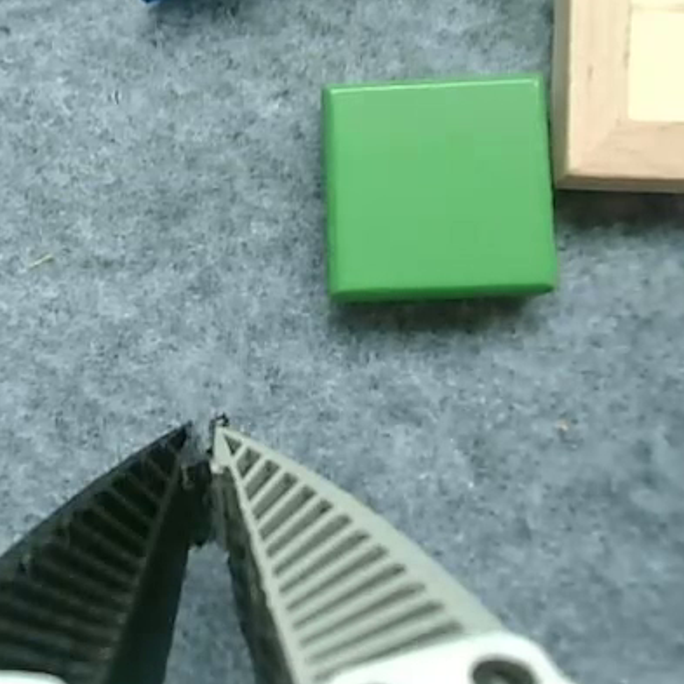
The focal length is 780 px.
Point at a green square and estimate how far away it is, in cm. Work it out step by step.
Position in the image: (437, 180)
Endpoints: (327, 193), (548, 184)
Span in pixels = sqrt((548 - 327)^2 + (193 - 184)^2) = 221 px
Actual span: about 3.4 cm
Depth = focal length * actual span / span in pixels = 780 * 3.4 / 221 = 12.0 cm
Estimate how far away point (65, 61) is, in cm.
14.0
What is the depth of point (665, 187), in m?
0.125
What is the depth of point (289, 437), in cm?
13.3
